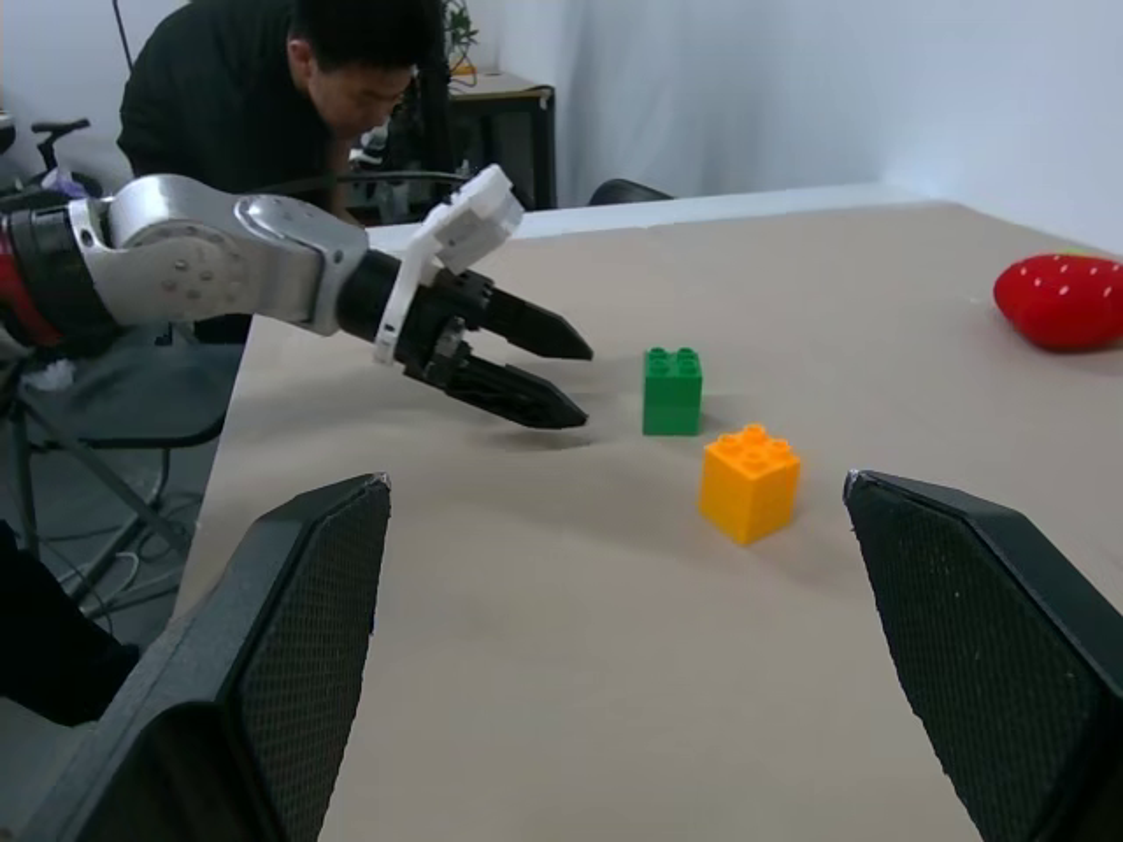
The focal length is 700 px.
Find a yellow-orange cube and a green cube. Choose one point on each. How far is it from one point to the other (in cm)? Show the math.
Yellow-orange cube: pixel (750, 472), depth ≈ 28.7 cm
Green cube: pixel (672, 385), depth ≈ 36.1 cm
Difference in the image plane ≈ 4.5 cm
Depth difference = 36.1 - 28.7 = 7.4 cm
Total distance = √(difference in the image plane² + depth difference²) = √(4.5² + 7.4²) = 8.7 cm
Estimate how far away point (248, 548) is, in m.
0.07
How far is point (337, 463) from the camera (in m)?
0.35
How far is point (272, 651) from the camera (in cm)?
6.3
